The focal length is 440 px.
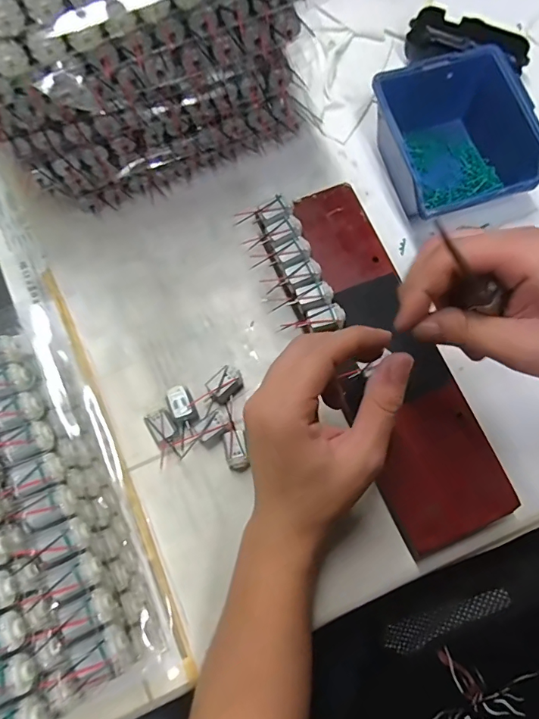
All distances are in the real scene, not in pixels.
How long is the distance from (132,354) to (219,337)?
2.87 inches

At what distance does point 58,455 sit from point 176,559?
0.113 m

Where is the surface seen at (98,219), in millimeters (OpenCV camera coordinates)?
(-150, -121, 411)

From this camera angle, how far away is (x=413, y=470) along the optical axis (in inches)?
12.32

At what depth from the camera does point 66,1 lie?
0.872 ft

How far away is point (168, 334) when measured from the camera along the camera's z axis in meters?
0.380

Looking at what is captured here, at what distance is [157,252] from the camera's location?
401 mm

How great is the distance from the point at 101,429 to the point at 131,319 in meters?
0.096

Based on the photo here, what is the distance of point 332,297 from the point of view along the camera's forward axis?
341 mm

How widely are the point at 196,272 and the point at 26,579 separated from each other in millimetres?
256

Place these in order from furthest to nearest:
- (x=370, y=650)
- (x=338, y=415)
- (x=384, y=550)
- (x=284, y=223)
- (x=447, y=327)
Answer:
1. (x=370, y=650)
2. (x=284, y=223)
3. (x=384, y=550)
4. (x=338, y=415)
5. (x=447, y=327)

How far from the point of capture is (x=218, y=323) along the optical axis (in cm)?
38.0

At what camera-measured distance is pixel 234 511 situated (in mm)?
333

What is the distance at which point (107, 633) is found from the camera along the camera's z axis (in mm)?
247

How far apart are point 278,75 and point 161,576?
0.384 metres

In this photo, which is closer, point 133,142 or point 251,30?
point 251,30

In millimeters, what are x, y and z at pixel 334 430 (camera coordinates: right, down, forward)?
(37, 41, 251)

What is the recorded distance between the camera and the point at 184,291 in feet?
1.278

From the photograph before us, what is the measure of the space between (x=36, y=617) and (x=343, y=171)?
0.413m

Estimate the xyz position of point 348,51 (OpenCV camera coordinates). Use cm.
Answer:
(7.9, -29.8, 45.5)

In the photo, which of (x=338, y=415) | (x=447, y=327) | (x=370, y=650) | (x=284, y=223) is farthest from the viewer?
(x=370, y=650)

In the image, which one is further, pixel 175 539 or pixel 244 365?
pixel 244 365

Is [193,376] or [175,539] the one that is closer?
[175,539]
